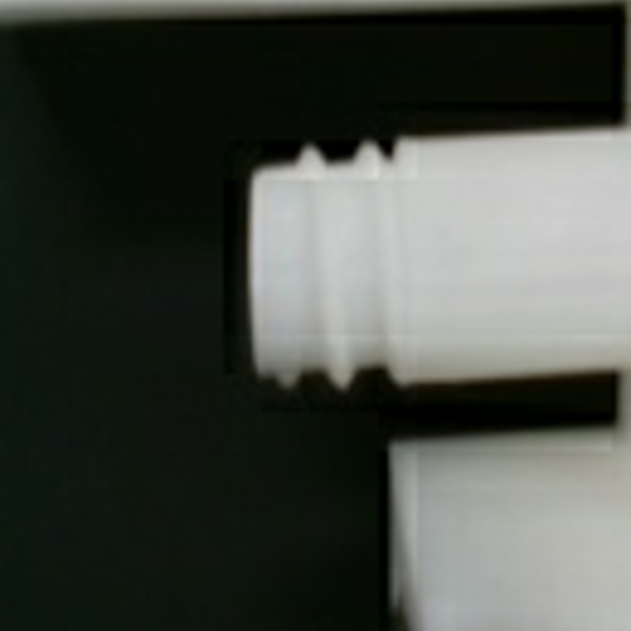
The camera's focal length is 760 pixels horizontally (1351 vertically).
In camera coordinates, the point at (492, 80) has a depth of 10.2 cm.
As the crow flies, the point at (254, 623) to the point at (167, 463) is 1.8 cm.
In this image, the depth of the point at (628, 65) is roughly 10.0 cm.
